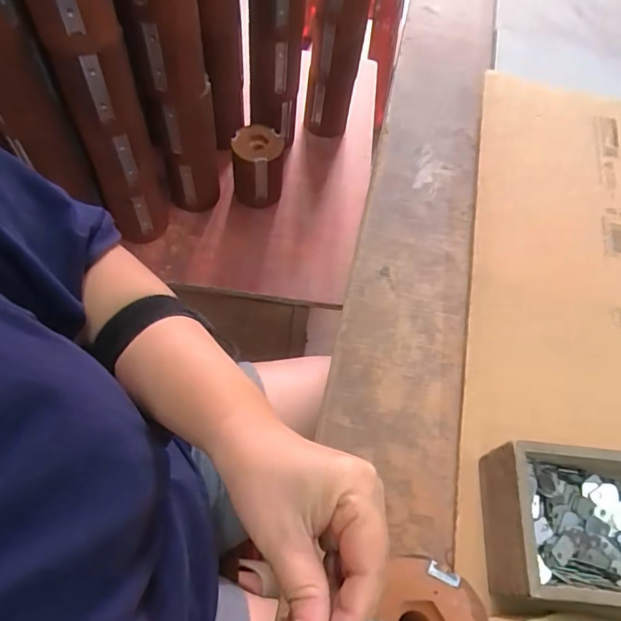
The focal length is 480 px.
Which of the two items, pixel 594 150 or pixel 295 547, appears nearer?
pixel 295 547

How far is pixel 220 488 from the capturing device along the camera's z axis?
1.428 feet

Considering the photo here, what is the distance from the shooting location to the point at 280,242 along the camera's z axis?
77.5 centimetres

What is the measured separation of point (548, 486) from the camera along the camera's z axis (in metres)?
0.355

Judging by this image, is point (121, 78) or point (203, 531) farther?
point (121, 78)

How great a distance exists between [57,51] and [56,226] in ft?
1.100

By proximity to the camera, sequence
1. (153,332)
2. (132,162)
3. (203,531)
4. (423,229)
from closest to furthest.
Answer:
1. (153,332)
2. (203,531)
3. (423,229)
4. (132,162)

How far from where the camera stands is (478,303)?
464 mm

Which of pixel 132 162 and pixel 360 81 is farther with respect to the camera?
pixel 360 81

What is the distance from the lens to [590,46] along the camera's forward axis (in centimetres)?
69.8

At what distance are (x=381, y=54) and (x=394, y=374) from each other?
1119 mm

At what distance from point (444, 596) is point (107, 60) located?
568 mm

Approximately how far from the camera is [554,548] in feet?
1.106

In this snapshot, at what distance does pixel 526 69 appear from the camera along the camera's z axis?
0.703 meters

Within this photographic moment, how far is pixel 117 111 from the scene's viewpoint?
56.6cm

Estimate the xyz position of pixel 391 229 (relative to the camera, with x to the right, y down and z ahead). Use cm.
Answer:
(8.4, -8.1, 51.3)

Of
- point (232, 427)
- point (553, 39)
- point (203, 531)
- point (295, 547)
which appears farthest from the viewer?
point (553, 39)

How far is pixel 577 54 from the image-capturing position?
699 mm

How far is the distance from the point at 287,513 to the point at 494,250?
376mm

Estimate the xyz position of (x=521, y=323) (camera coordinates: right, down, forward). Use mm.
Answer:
(198, 14, 461)

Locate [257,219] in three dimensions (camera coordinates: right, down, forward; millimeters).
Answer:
(-87, -144, 802)

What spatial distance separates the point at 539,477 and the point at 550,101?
467mm

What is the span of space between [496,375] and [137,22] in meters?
0.518
